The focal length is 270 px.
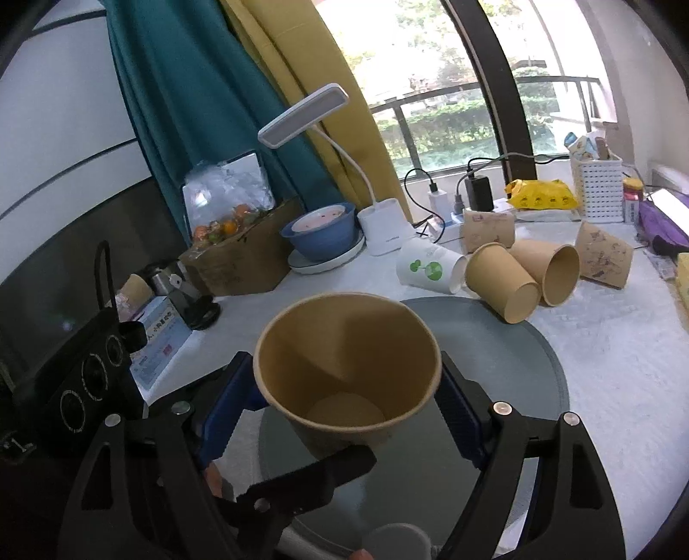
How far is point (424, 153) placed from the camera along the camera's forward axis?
1662mm

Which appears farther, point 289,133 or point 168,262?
point 168,262

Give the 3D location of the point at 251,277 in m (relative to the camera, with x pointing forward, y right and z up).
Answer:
(0.536, -0.187, 0.011)

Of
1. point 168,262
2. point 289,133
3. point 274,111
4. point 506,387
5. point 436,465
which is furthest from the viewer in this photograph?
point 168,262

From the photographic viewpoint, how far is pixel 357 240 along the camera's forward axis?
0.56 meters

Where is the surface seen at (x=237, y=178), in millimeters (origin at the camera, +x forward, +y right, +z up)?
(570, -247, 247)

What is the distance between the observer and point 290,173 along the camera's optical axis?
0.60 metres

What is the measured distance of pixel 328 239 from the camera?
0.51 metres

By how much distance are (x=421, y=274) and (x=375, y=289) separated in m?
0.10

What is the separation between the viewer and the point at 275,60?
372mm

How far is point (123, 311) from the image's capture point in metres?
0.40

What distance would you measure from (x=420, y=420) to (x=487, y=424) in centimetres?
16.4

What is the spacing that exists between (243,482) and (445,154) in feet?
6.42

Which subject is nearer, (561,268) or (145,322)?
(561,268)

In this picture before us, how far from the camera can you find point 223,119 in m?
0.54

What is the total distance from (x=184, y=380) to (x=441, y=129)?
1.90m

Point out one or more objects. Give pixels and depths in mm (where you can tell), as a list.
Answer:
- round grey mat [508,345]: 230 mm
- white desk lamp [303,114]: 340 mm
- white perforated basket [600,187]
- blue bowl [320,230]: 490 mm

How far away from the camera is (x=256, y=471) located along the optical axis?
0.689 ft
